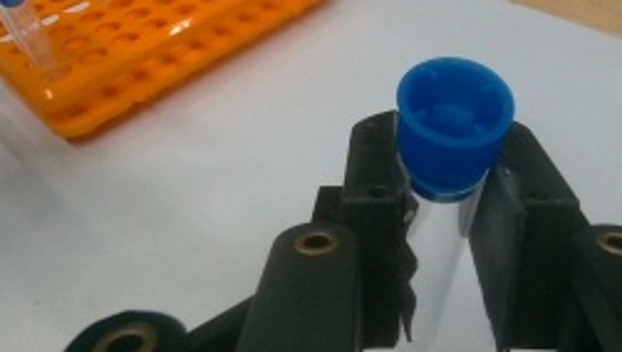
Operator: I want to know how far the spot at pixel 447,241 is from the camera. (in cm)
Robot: I'd say 9.4 centimetres.
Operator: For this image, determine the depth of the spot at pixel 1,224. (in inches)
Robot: The camera is 12.8 inches from the spot at pixel 1,224.
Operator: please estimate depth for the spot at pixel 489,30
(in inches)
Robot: 15.3 inches.
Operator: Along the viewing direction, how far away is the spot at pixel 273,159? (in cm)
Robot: Around 32.9 centimetres.
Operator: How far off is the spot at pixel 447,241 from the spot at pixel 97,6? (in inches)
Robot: They're about 14.4 inches apart.
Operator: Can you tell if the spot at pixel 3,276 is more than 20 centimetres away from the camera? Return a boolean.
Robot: True
